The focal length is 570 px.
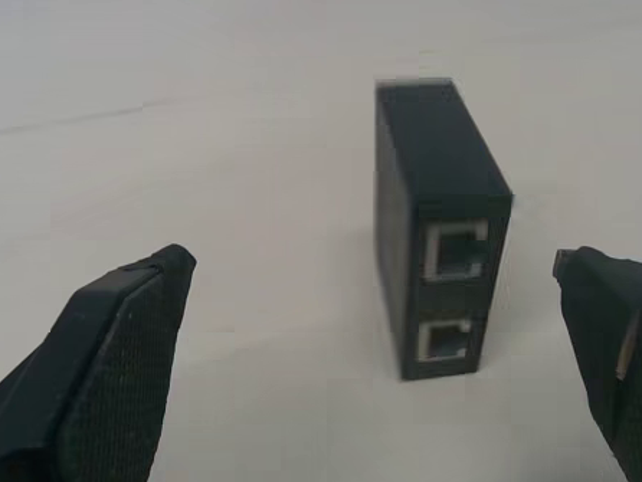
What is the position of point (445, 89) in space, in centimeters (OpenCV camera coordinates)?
(3.0, -3.7, 13.6)

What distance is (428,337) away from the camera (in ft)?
0.41

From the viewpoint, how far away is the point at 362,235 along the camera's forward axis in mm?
168

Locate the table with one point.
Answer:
(156,161)

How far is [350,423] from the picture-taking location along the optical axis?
12.6 cm

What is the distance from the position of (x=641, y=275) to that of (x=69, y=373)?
0.07 m

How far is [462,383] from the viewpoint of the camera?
0.13 meters

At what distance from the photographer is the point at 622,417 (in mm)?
78

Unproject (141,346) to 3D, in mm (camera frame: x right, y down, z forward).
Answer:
(-24, 14, 78)

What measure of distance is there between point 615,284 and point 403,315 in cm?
4.9

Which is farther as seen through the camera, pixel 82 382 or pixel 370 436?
pixel 370 436

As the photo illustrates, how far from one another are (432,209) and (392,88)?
45 mm

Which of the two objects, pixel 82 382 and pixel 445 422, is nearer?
pixel 82 382

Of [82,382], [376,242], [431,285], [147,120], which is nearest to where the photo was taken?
[82,382]

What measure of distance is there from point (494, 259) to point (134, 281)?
68mm

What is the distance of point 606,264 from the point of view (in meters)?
0.09

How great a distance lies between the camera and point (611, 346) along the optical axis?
0.08 meters

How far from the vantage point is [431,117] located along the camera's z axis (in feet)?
0.41
